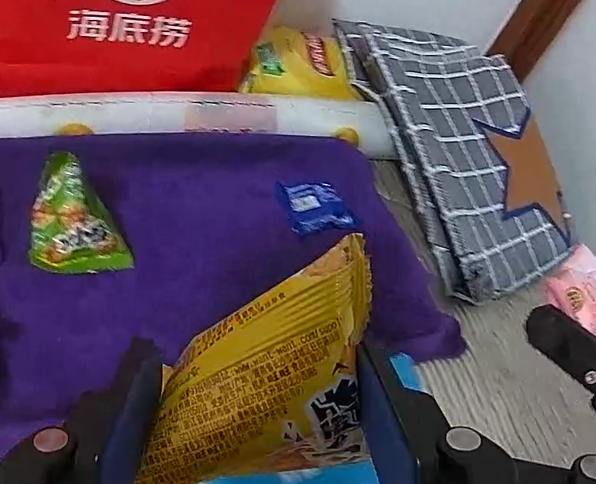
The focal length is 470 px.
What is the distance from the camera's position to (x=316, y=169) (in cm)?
41.0

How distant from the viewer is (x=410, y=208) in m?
0.472

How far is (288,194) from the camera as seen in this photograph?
390 millimetres

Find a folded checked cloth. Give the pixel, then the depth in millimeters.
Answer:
(462, 151), 489 millimeters

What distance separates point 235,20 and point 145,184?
0.150 metres

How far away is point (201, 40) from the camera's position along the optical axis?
350 millimetres

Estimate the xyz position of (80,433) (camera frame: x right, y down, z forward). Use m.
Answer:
(-0.039, 0.036, 0.074)

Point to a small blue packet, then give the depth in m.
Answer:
[314, 208], 0.386 m

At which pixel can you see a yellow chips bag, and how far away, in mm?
(302, 63), 464 mm

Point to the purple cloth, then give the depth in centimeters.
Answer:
(188,235), 33.8 centimeters

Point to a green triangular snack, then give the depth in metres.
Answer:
[73,227], 0.265 metres

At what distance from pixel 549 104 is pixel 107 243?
2.143 feet

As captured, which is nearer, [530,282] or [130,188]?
[130,188]

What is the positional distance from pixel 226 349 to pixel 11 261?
0.230m

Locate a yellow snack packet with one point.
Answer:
(264,388)

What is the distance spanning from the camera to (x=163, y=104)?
13.30 inches

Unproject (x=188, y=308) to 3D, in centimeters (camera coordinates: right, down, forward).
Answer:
(-7.2, 4.4, 30.5)

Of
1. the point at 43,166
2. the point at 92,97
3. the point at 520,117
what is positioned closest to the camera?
the point at 43,166

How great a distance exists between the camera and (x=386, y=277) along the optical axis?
372 mm

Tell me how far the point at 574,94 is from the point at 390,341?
515 mm

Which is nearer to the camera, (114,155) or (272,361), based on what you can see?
(272,361)

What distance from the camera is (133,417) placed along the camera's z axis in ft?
0.292

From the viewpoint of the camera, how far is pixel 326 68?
486 mm
